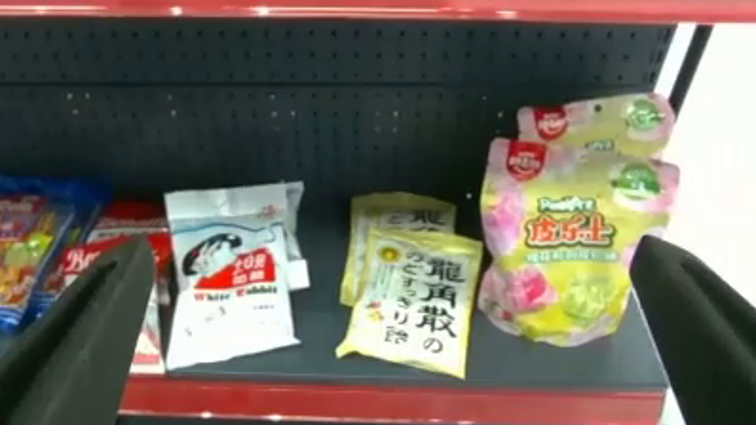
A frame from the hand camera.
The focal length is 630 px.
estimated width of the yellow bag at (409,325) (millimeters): 121
